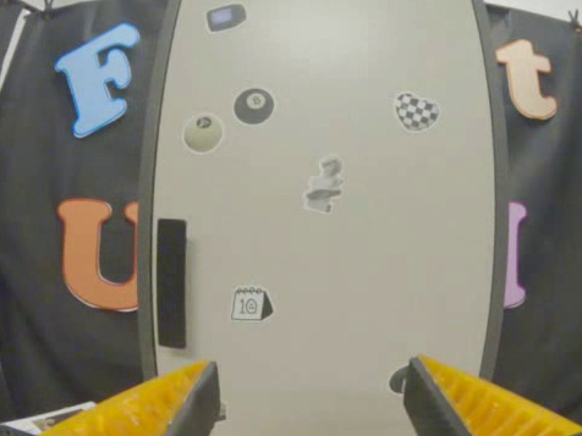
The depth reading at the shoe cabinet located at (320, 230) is 384mm.
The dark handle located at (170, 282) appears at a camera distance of 372mm.
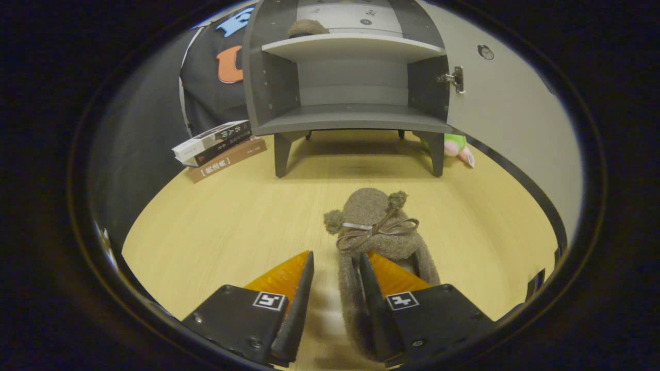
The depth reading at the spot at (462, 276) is 142mm.
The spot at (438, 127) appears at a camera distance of 219mm.
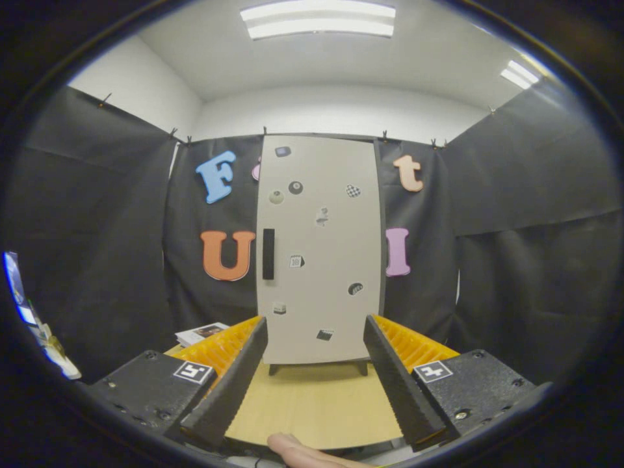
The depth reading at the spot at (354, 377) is 593mm.
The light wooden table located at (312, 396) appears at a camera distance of 483mm.
